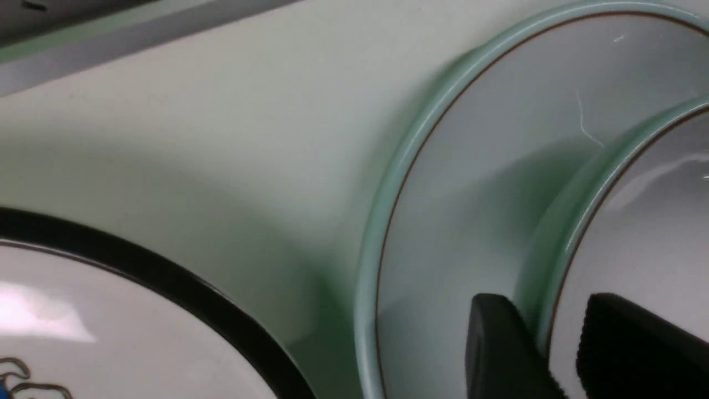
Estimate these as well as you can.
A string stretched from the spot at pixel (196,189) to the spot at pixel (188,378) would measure 48 mm.
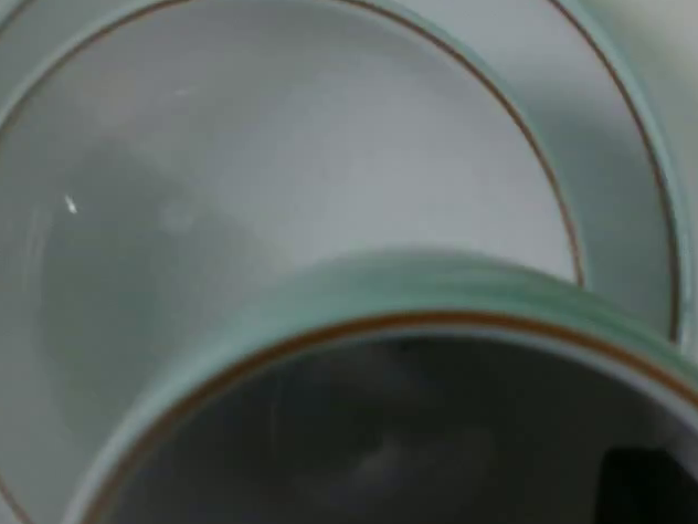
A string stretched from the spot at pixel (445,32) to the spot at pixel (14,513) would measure 159 mm.
